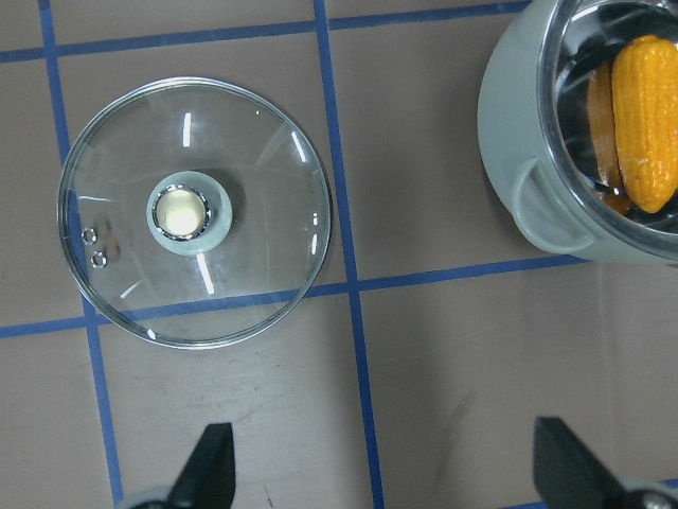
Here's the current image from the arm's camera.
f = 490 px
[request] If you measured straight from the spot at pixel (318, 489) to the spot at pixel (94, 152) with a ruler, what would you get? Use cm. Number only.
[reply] 37.0
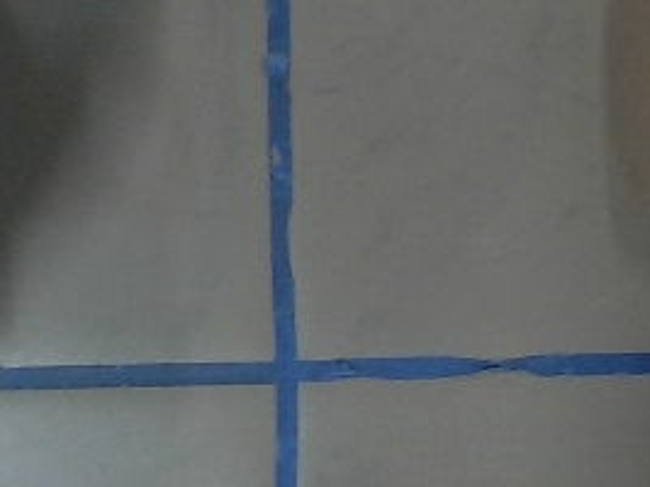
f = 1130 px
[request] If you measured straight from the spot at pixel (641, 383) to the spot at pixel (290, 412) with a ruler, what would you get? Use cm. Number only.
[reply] 15.4
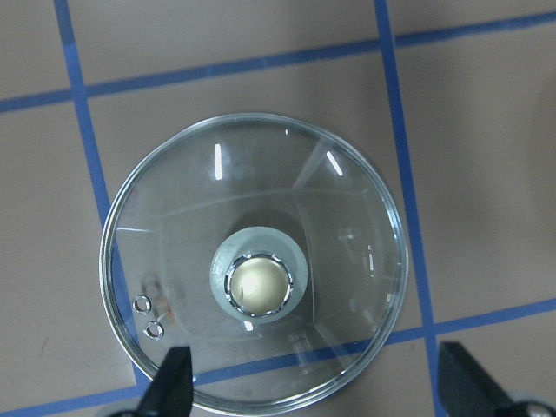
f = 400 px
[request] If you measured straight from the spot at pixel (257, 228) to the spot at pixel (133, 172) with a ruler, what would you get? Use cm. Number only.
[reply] 10.3
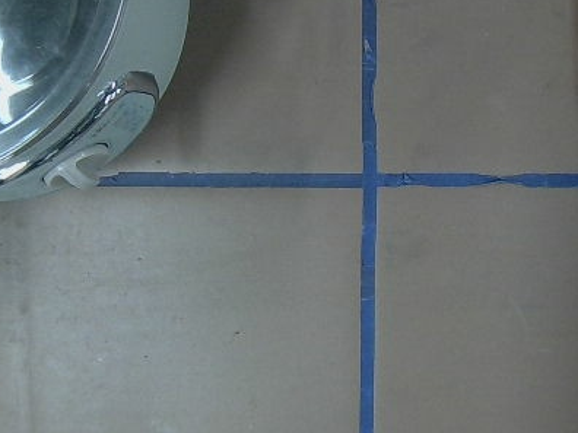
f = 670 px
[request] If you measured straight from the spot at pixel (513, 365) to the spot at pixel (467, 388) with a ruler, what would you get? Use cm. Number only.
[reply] 3.7
